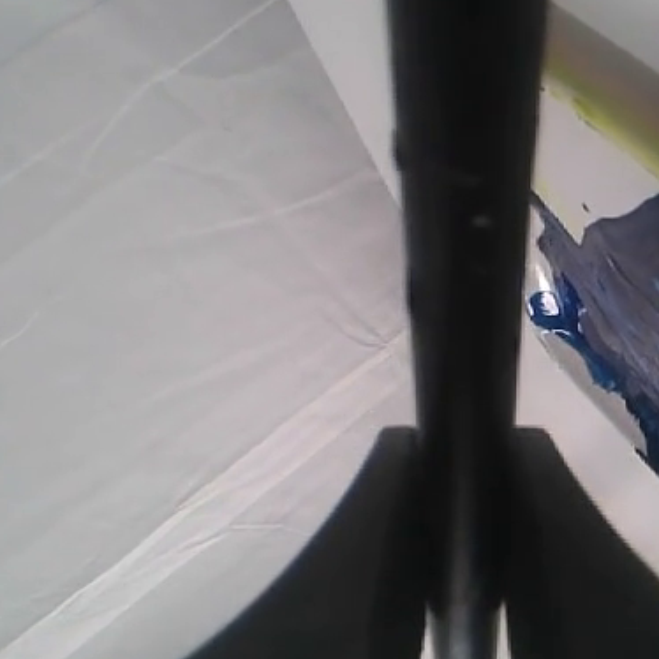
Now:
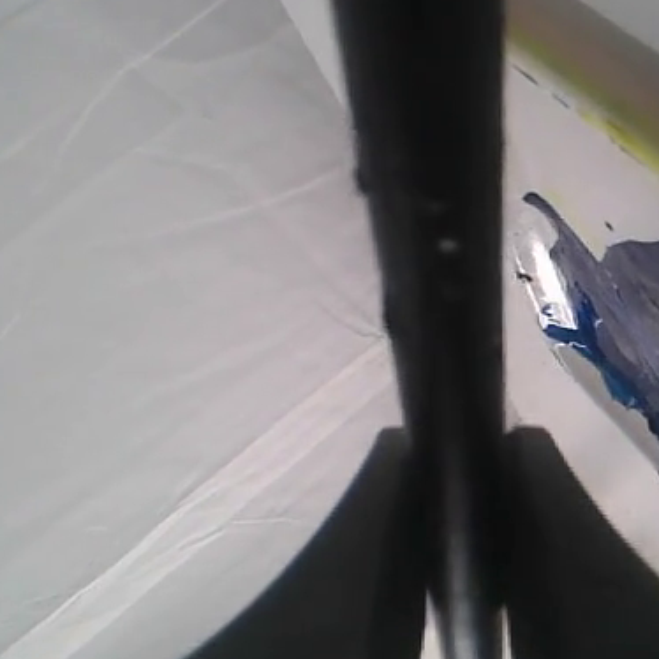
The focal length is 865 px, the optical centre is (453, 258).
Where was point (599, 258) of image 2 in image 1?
[579, 241]
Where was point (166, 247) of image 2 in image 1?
[181, 252]
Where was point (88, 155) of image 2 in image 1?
[113, 162]
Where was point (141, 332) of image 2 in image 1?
[154, 333]
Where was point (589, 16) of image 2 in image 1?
[566, 17]
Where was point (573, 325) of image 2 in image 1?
[557, 311]
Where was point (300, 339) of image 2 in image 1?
[304, 347]
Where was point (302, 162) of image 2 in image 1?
[312, 176]
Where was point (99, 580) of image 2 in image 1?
[101, 579]
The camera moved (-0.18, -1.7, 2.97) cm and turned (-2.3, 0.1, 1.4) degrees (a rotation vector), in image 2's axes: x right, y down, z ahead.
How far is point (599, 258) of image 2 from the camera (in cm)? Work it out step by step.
In image 1: (579, 241)
Lens distortion: small
Without the rotation = (579, 241) rotated by (2.3, -0.1, -1.4) degrees = (577, 203)
Disparity in y = 203 - 258 = -55 px
Pixels from centre = 203 - 258 = -55 px
Depth = (focal length * move down - pixels from centre * move ahead) / disparity = (865 * (-1.7) - (-55) * 2.97) / (-55) = (-1470.5 - (-163.35)) / (-55) = -1307.15 / (-55) = 23.8 cm
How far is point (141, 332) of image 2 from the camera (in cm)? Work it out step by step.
In image 1: (154, 333)
Lens distortion: small
Without the rotation = (154, 333) rotated by (2.3, -0.1, -1.4) degrees = (155, 305)
Disparity in y = 305 - 332 = -27 px
Pixels from centre = 305 - 258 = 47 px
Depth = (focal length * move down - pixels from centre * move ahead) / disparity = (865 * (-1.7) - 47 * 2.97) / (-27) = (-1470.5 - 139.59) / (-27) = -1610.09 / (-27) = 59.6 cm
